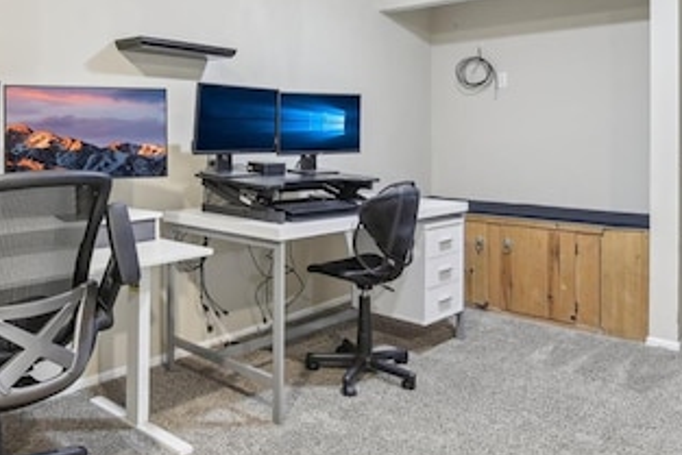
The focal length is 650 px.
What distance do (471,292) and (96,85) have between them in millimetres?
2868

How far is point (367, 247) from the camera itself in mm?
3138

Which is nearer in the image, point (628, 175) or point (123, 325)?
point (123, 325)

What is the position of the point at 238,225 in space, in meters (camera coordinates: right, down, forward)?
(-0.46, -0.01, 2.84)

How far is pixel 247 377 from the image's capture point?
10.2 feet

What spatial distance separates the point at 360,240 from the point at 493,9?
8.69 ft

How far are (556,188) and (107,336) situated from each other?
3.28 m

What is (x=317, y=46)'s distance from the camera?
4118 millimetres

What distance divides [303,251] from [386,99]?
137 cm

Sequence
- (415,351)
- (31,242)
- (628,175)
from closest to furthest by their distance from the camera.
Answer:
(31,242) → (415,351) → (628,175)

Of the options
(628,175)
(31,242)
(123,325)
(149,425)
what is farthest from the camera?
(628,175)

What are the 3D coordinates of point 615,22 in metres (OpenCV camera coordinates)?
(1.78, -1.38, 4.50)

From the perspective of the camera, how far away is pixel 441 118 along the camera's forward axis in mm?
5271

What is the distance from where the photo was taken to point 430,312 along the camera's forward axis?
11.9ft

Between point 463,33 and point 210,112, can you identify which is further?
point 463,33

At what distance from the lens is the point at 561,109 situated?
4.77 m

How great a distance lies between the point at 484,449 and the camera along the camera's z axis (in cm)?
267

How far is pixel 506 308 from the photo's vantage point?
14.7 ft

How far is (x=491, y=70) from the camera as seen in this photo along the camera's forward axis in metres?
4.97

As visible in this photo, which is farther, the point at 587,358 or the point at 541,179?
the point at 541,179

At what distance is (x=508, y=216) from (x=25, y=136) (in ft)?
10.1

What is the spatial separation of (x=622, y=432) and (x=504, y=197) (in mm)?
2426

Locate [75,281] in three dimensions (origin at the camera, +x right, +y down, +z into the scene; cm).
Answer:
(-80, 16, 188)
